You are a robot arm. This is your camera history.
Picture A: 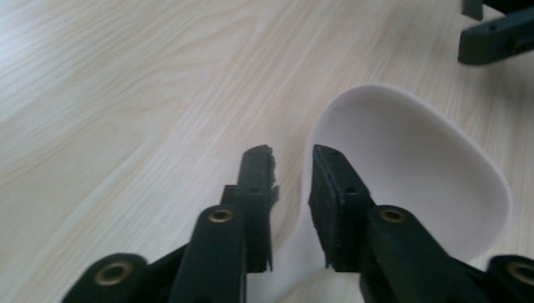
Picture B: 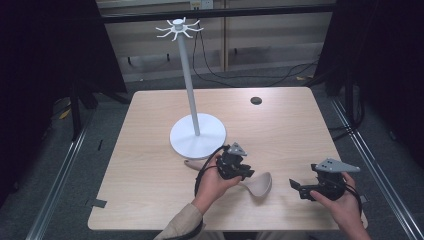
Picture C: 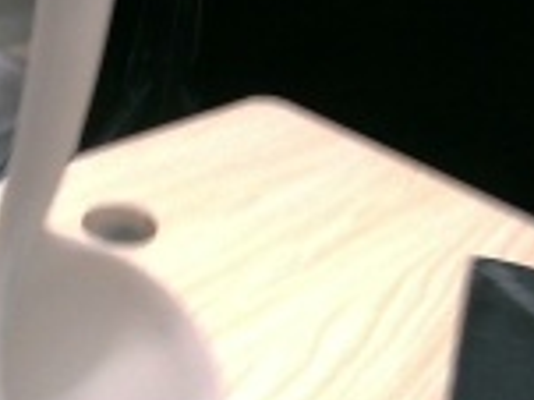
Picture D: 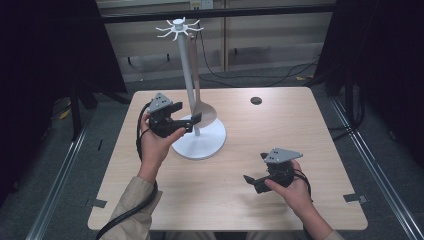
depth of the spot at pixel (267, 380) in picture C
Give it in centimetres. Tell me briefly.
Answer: The depth is 39.6 cm.
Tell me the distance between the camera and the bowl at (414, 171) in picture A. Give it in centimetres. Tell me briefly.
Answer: About 16.6 cm from the camera.
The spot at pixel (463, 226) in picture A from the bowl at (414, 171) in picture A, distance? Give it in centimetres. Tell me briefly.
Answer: Around 4.0 cm, point to point.
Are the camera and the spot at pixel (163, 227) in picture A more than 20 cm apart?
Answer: No
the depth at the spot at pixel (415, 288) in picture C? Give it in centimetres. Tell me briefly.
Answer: It's 49.4 cm away.
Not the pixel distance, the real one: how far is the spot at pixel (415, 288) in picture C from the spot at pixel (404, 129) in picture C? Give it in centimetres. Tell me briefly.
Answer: ~90.9 cm
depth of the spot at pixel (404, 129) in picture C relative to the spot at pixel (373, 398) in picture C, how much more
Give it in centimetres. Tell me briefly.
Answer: 97.5 cm.
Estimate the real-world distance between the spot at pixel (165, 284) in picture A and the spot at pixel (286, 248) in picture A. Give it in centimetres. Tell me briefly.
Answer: It's about 7.9 cm.
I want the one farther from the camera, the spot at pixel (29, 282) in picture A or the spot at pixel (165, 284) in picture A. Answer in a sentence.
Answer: The spot at pixel (29, 282) in picture A sits farther back.
